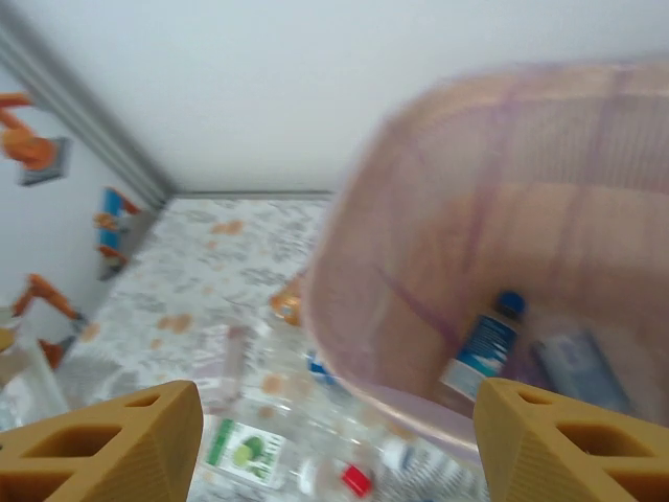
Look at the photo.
| required lateral move for the label at (245, 450) | Left |
| the label at (245, 450) camera range | 47.3 centimetres |
